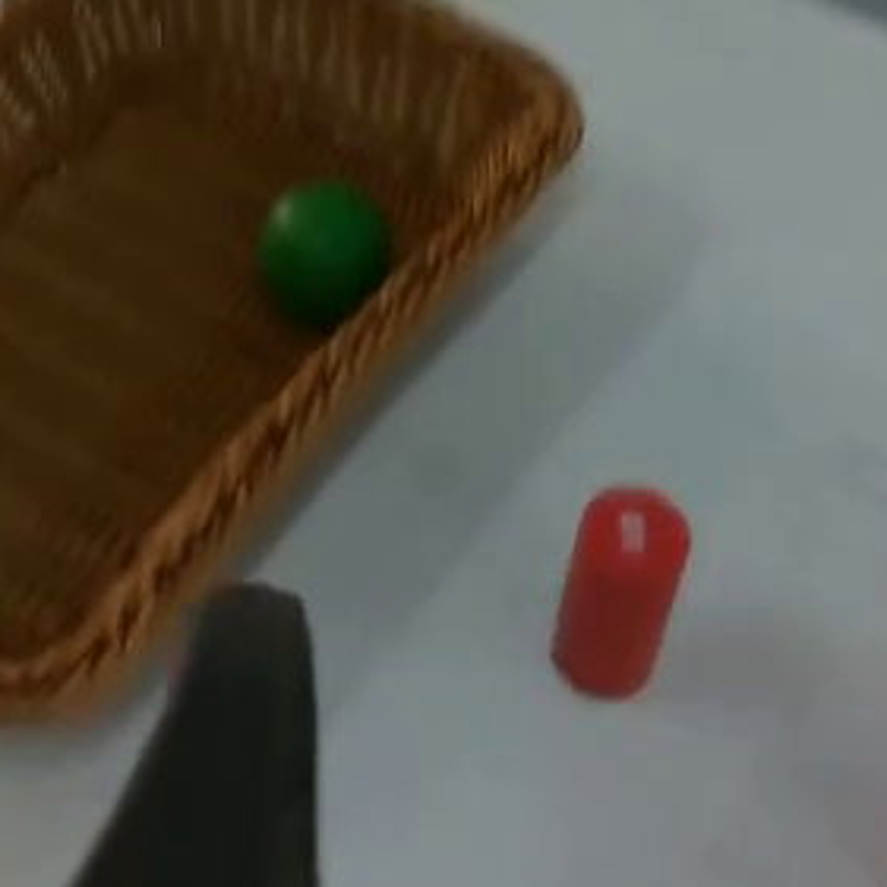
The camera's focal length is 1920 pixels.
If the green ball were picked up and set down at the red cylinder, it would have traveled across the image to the right.
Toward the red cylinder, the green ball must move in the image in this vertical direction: down.
